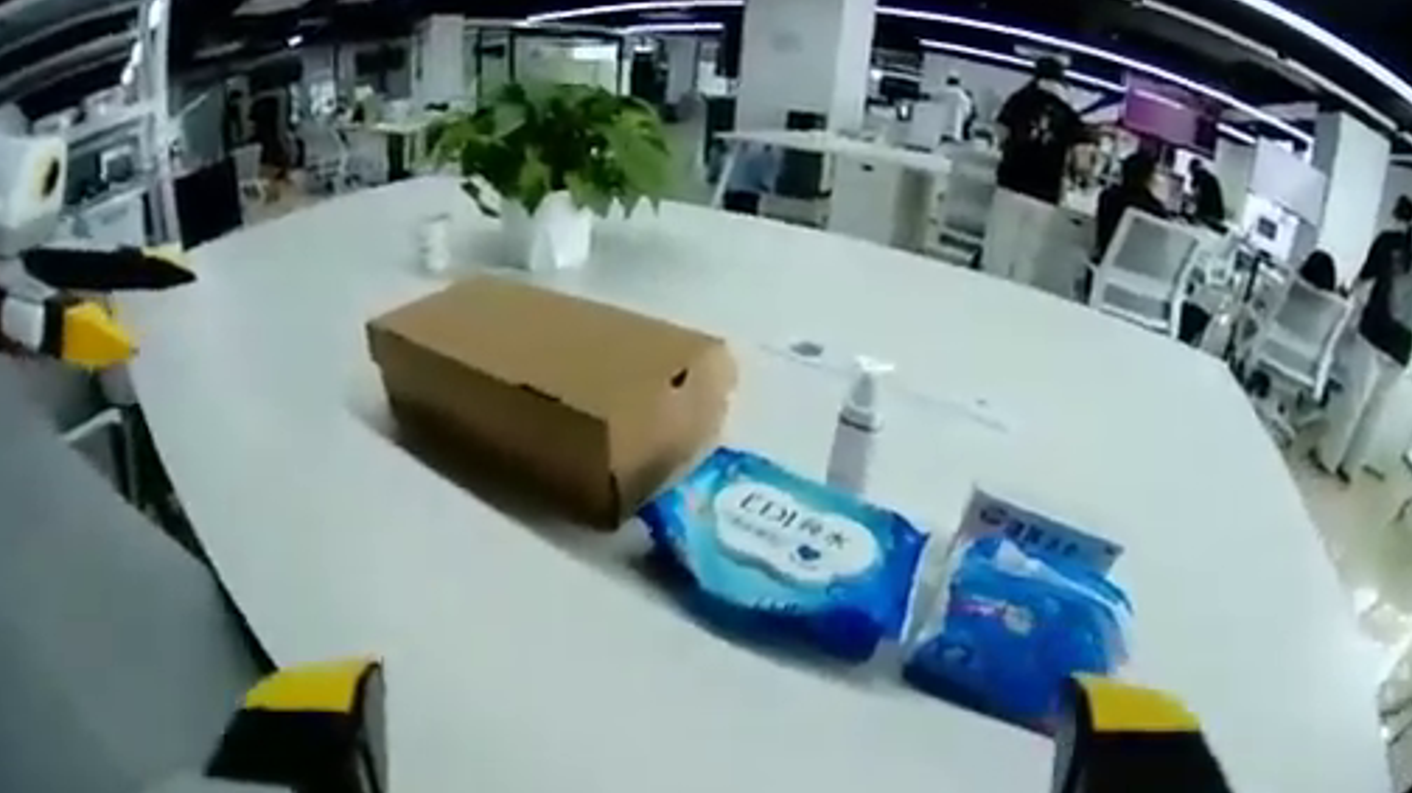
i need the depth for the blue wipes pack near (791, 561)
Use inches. 13.4 in or so.
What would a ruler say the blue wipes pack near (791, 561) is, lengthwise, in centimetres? Roughly 16.7 cm at its longest.
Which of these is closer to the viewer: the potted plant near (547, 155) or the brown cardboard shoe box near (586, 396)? The brown cardboard shoe box sits closer.
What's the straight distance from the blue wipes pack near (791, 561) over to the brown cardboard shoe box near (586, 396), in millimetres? Around 167 mm.
